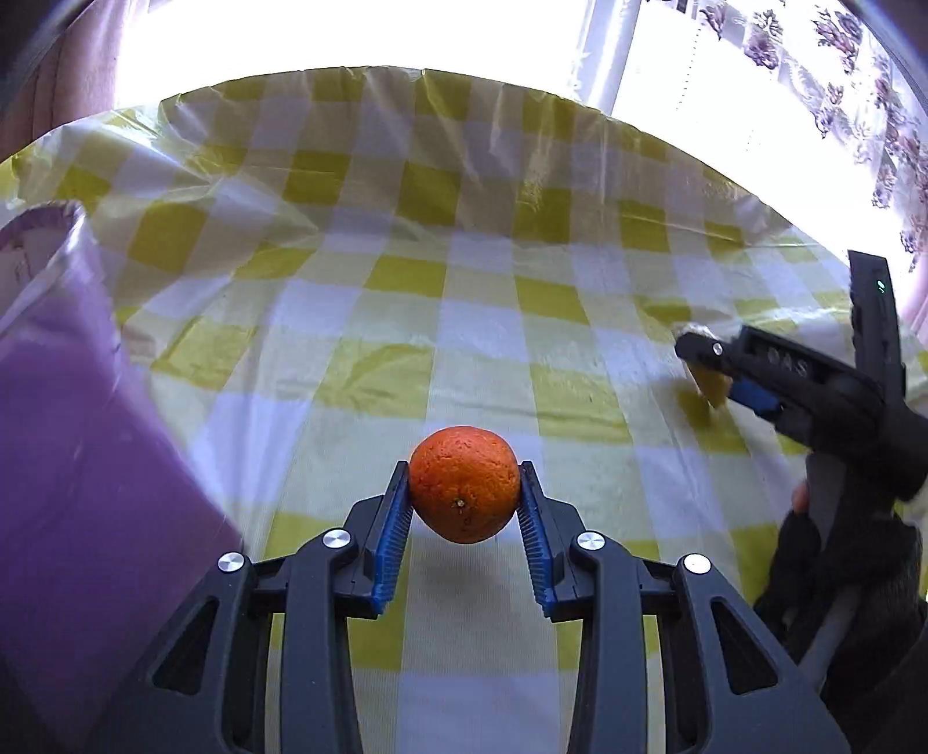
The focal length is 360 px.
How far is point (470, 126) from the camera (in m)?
0.270
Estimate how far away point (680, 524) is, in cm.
15.2
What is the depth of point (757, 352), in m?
0.131
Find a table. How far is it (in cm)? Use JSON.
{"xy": [407, 301], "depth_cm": 23.9}
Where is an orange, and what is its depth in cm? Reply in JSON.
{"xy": [462, 485], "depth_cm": 9.9}
